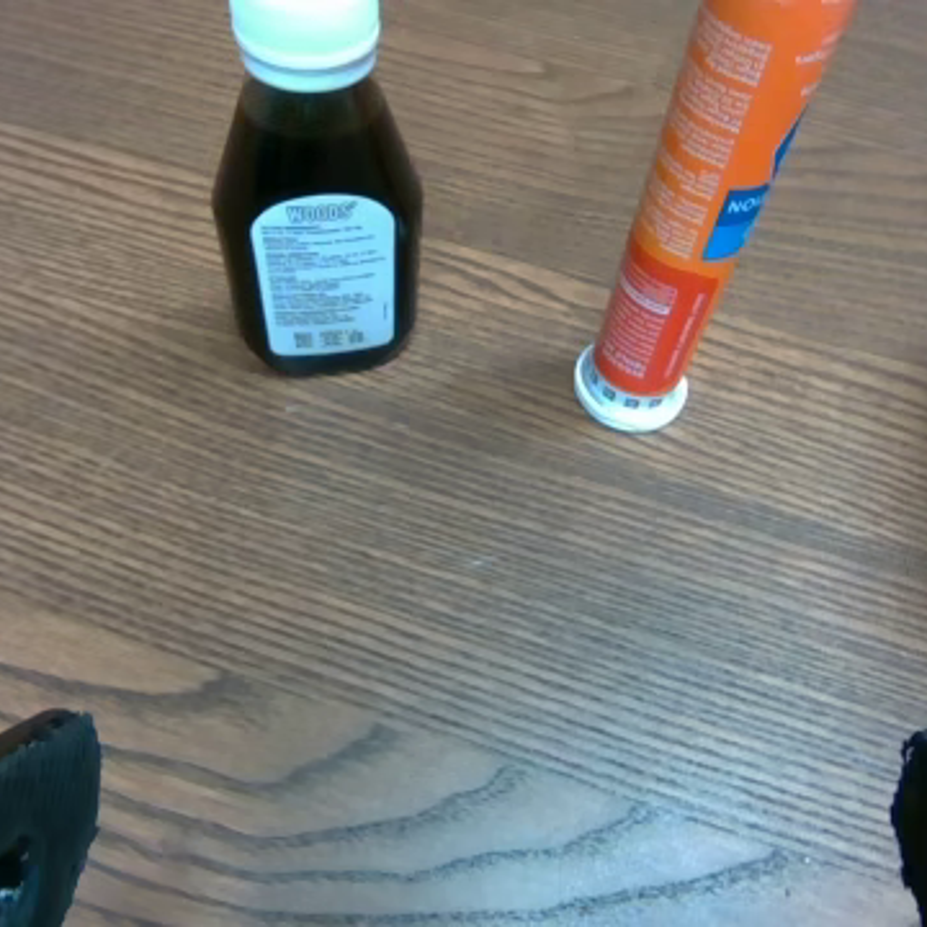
Measuring each object's horizontal distance from the right edge of the image, which is farther, the orange tube at 763,39 or the white cap at 305,39? the white cap
Relative to the white cap at 305,39, is the camera's pointing error a rightward one? yes
